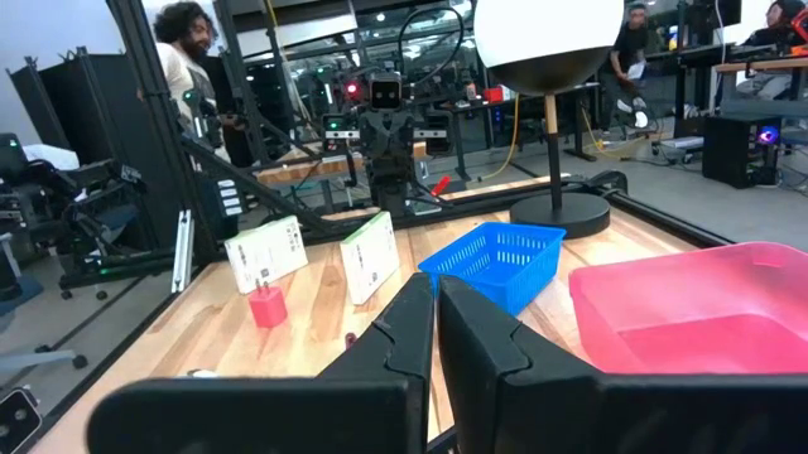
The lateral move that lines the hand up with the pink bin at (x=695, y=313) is 26.0 cm right.
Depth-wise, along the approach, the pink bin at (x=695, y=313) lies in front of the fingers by 22.9 cm.
